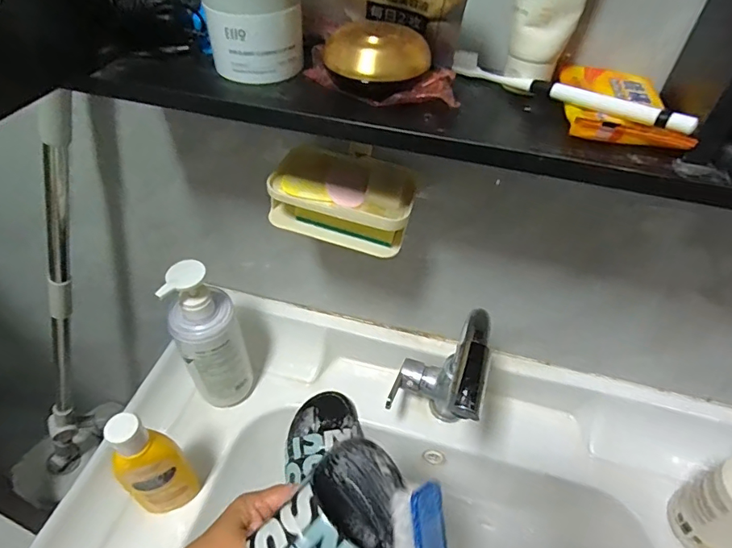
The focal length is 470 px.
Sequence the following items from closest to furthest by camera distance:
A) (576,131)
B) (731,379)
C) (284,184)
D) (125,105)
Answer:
(576,131) → (284,184) → (125,105) → (731,379)

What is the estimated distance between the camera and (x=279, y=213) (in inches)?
18.31

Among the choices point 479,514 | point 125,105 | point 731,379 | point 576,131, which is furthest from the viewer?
point 479,514

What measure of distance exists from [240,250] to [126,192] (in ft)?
0.552

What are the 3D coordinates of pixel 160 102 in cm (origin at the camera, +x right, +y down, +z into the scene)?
(-15.5, -13.0, 35.4)

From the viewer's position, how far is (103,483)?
0.554 meters

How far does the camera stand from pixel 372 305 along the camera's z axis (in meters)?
0.640

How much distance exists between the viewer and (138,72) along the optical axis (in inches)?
14.40

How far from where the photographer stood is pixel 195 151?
1.833ft

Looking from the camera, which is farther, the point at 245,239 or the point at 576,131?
the point at 245,239

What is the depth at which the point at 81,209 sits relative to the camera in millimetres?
671

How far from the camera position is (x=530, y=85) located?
35.0 centimetres

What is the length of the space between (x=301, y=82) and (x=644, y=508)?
65.1cm

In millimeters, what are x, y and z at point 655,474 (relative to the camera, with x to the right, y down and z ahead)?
(376, 260, 606)

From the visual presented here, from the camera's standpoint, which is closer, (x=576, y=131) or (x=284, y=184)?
(x=576, y=131)

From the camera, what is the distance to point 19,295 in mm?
1153

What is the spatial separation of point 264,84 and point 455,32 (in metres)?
0.154

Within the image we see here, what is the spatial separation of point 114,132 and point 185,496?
1.452 feet

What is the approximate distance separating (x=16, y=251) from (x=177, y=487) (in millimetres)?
823

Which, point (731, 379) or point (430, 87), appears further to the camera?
point (731, 379)

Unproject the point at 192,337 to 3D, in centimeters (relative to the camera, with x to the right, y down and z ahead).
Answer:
(-20.0, 7.3, 53.9)

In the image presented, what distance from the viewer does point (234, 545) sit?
0.389m

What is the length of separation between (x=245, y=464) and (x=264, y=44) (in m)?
0.505
